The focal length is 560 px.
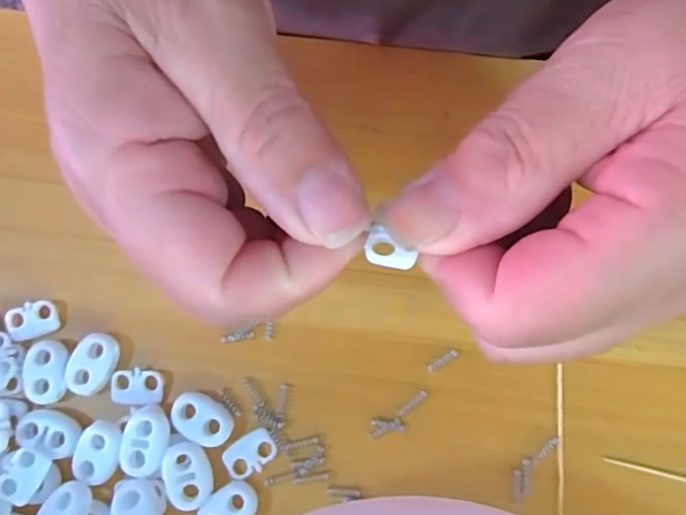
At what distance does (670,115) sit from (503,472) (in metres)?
0.13

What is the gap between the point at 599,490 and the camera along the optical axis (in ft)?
0.59

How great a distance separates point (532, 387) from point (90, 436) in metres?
0.15

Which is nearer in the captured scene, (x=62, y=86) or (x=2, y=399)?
(x=62, y=86)

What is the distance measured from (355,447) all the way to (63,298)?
121mm

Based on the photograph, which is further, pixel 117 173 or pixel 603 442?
pixel 603 442

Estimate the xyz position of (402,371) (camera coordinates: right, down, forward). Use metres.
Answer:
(0.022, 0.041, 0.195)

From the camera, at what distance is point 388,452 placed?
0.19 m

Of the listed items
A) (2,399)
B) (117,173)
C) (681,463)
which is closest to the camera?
(117,173)

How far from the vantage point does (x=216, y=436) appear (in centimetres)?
19.1

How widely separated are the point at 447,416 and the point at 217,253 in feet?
0.36

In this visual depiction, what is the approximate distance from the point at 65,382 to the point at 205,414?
52 mm

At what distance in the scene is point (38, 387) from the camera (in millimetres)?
199

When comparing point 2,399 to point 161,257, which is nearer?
point 161,257

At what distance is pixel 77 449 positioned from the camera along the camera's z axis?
0.19 metres

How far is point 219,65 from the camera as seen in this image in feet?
0.39

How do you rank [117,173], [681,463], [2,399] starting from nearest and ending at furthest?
[117,173] → [681,463] → [2,399]

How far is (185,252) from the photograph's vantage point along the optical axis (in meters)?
0.12

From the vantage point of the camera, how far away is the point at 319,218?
12.0 centimetres

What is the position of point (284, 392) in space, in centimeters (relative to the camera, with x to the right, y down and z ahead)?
(-2.0, 4.7, 19.5)

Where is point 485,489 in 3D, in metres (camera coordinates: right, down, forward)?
(0.048, 0.078, 0.182)

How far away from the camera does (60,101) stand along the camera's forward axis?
0.12 m

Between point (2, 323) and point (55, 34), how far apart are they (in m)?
0.13
